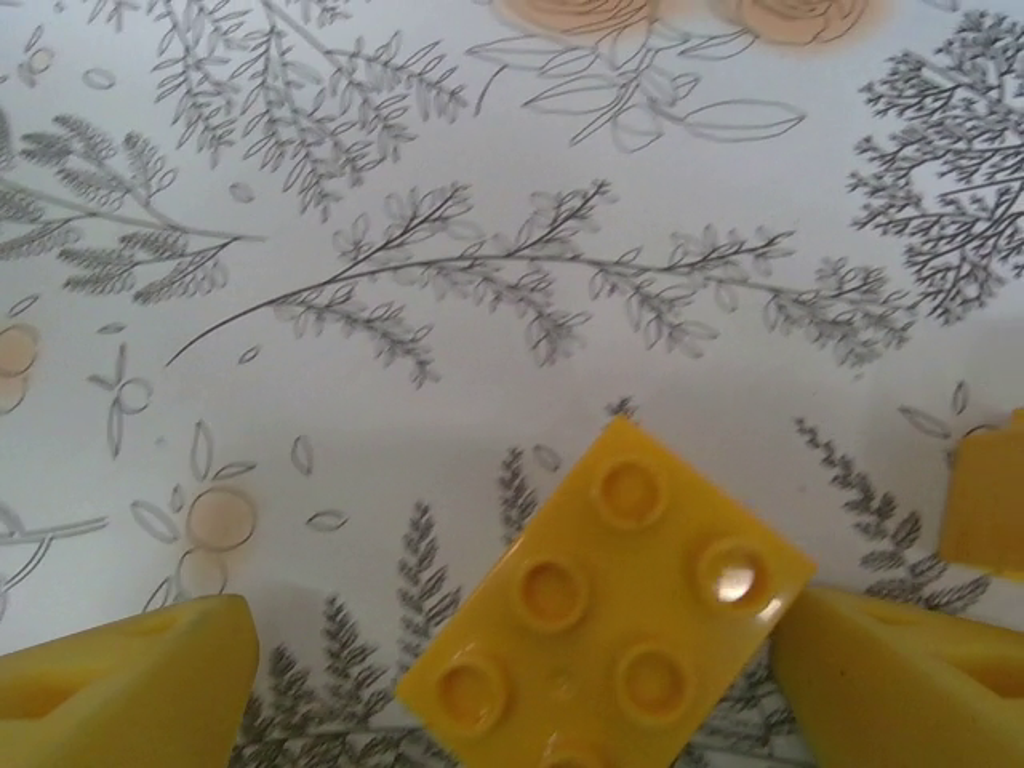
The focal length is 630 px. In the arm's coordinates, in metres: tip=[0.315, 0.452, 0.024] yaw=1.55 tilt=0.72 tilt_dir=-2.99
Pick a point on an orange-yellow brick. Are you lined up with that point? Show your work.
Orange-yellow brick: pixel (616, 626)
Spot straight below the gripper: (524, 621)
Offset right in the image ~ 0.013 m
Offset up in the image ~ 0.000 m
Image right, in the arm's axes = (cos(yaw), sin(yaw)) = (cos(1.55), sin(1.55)) = (0.021, 1.000)
Image up, in the arm's axes = (-sin(yaw), cos(yaw)) = (-1.000, 0.021)
Move = offset right * image right + offset up * image up = 0.013 * (0.021, 1.000) + 0.000 * (-1.000, 0.021) = (0.000, 0.013) m
New position = tip + move = (0.315, 0.452) + (0.000, 0.013) = (0.315, 0.465) m
Distance to move = sqrt(0.000**2 + 0.013**2) = 0.013 m
Lined up (within 0.02 m)? 0.013 < 0.02, so yes
